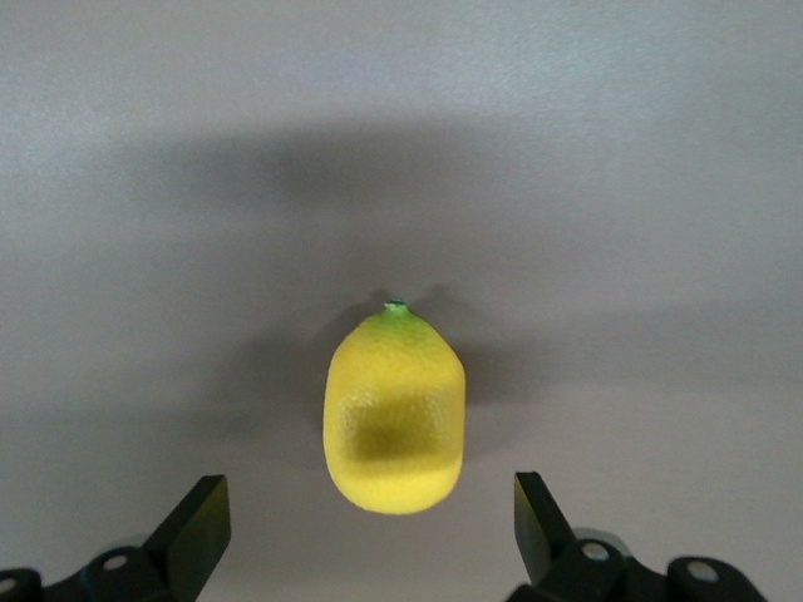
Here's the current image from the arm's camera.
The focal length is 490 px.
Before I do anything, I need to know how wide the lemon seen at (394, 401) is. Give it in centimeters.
5.6 centimeters
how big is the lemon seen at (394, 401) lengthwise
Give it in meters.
It measures roughly 0.088 meters.
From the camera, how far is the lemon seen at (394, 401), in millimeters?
Roughly 180 millimeters.
